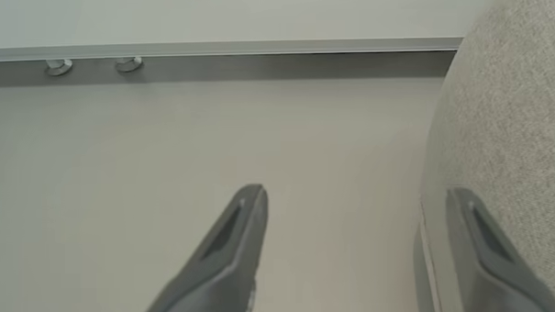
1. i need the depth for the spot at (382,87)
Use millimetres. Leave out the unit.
626
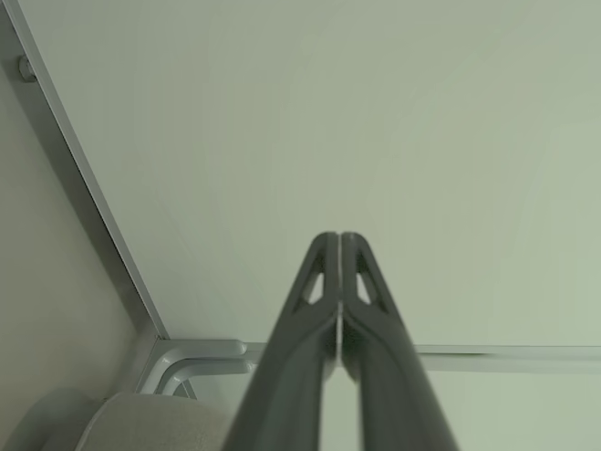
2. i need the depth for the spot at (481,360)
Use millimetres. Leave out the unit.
886
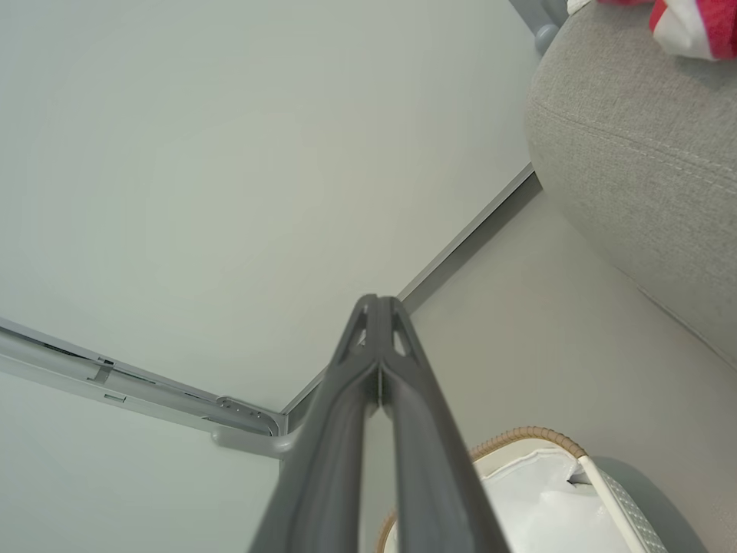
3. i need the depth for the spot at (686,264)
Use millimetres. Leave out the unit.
223
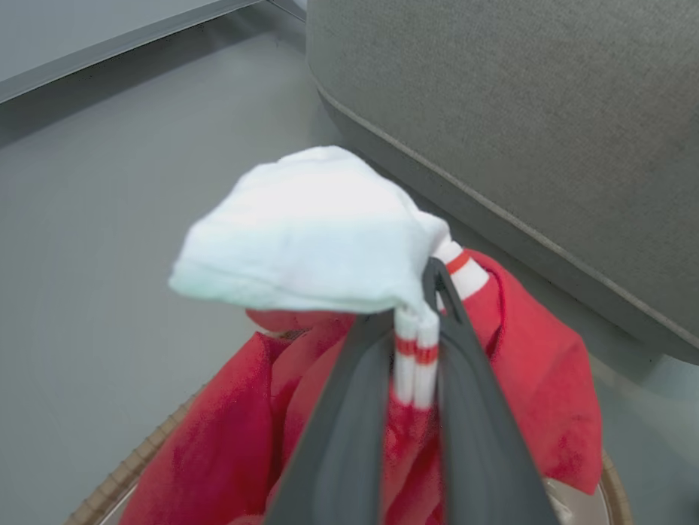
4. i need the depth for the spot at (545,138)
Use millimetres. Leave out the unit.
246
